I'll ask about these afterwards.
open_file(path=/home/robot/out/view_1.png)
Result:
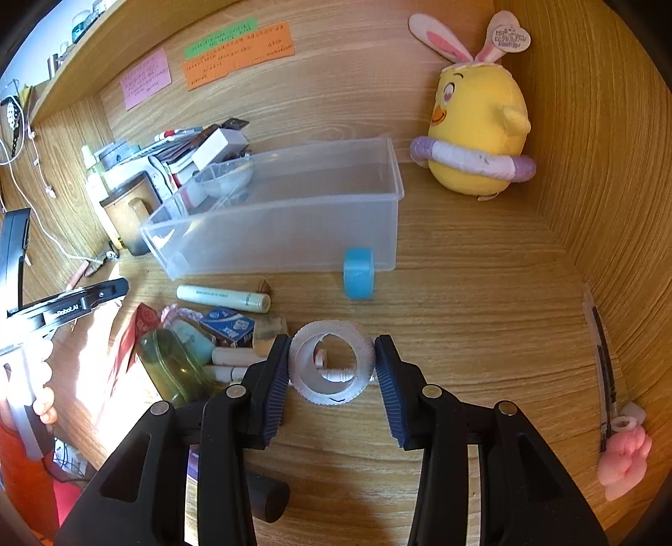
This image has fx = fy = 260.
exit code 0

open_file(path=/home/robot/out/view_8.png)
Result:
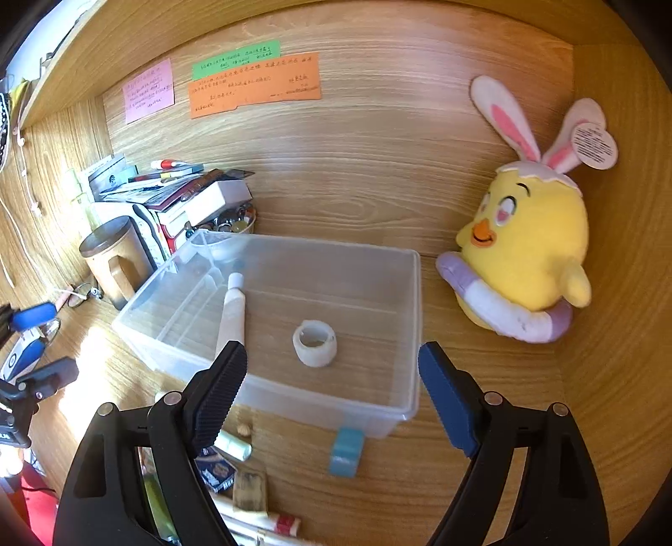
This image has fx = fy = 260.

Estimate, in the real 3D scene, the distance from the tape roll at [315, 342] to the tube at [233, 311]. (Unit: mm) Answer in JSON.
{"answer_mm": 99}

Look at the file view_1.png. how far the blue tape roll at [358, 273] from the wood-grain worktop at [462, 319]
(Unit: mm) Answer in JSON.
{"answer_mm": 84}

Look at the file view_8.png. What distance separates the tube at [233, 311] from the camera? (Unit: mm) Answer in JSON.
{"answer_mm": 264}

